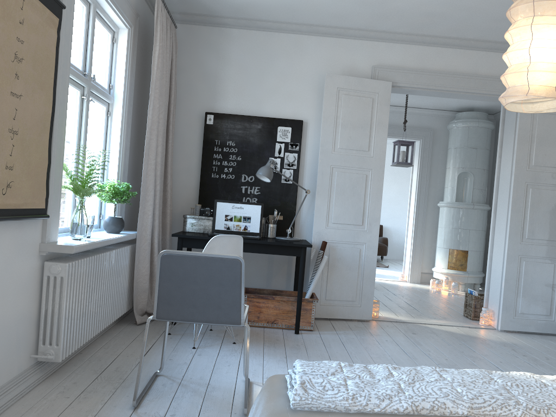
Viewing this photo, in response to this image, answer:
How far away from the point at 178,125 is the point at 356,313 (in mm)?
2515

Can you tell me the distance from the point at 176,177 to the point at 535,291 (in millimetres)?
3695

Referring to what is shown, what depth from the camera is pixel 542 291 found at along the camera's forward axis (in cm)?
474

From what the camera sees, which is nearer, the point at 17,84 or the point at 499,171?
the point at 17,84

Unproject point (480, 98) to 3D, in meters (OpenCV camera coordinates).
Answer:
(2.06, -1.21, 4.89)

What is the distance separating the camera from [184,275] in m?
2.35

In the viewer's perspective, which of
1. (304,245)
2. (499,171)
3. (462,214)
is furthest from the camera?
(462,214)

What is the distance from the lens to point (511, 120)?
4.86 metres

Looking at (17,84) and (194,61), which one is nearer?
(17,84)

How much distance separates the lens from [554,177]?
4.72 m

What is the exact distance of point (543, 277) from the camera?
4.74 metres

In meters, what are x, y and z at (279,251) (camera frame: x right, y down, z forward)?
(0.01, 0.29, 4.02)

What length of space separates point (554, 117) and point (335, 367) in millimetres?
4408

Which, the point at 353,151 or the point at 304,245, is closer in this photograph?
the point at 304,245

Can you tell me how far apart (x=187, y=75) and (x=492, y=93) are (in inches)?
118

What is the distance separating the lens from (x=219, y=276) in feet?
7.74

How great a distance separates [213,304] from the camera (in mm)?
2396

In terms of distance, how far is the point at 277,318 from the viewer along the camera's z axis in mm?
4155

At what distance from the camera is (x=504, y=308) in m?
4.73

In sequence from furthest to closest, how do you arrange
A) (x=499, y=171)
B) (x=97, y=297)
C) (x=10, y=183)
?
(x=499, y=171) → (x=97, y=297) → (x=10, y=183)

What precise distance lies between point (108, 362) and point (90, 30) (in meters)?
2.19

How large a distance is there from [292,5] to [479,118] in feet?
13.9

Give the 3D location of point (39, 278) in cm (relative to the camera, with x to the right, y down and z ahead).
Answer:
(-129, 33, 260)
